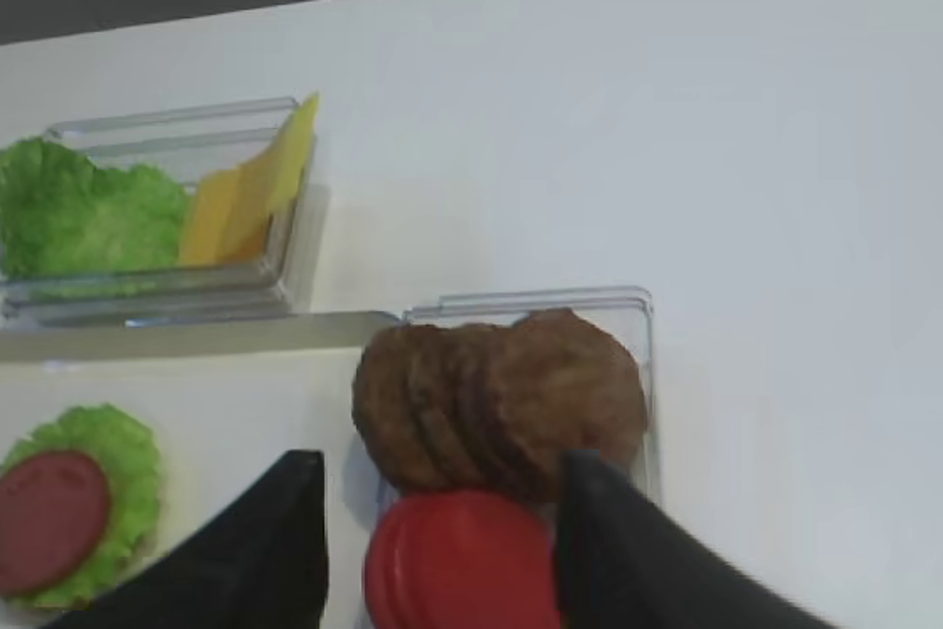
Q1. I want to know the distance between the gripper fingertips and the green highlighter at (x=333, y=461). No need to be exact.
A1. Not found

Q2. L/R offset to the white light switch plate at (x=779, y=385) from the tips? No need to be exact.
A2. No white light switch plate in this image

